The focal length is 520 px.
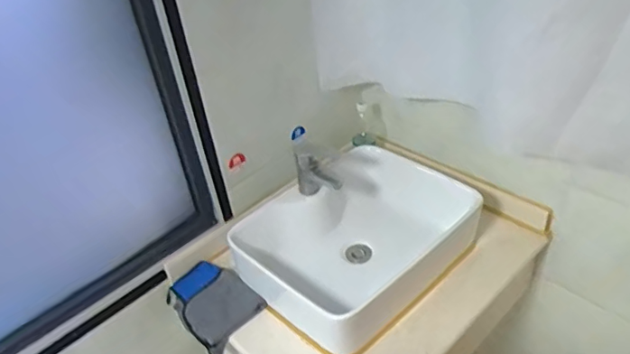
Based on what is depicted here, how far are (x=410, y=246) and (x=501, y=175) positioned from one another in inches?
11.79

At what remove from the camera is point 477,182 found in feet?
4.389

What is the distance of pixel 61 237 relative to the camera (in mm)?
1799

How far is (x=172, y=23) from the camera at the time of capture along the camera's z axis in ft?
3.982

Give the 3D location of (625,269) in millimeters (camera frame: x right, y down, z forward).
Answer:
(755, 224, 1272)

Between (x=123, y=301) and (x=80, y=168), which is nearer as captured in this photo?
(x=123, y=301)

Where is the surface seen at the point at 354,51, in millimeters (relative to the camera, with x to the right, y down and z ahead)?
(107, -342, 1424)

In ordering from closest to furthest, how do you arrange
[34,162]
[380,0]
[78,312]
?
[78,312] < [380,0] < [34,162]

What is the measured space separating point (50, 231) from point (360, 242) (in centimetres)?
110.5

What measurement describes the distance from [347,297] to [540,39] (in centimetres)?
70.8

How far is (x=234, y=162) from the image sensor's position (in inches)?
52.61

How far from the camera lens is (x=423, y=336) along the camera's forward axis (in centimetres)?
104.9

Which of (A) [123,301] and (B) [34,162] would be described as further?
(B) [34,162]

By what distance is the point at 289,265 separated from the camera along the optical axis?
1267mm

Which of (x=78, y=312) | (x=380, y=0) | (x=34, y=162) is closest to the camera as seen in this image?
(x=78, y=312)

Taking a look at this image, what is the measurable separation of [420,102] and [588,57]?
17.96 inches

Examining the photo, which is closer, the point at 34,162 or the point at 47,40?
the point at 47,40

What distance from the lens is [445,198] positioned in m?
1.295

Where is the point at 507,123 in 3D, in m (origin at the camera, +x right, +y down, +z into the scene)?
(0.421, -0.117, 1.145)

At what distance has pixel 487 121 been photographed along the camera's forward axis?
1194 mm

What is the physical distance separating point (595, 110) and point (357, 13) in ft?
2.085

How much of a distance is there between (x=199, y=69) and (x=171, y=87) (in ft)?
0.323

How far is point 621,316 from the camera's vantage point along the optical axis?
4.370ft
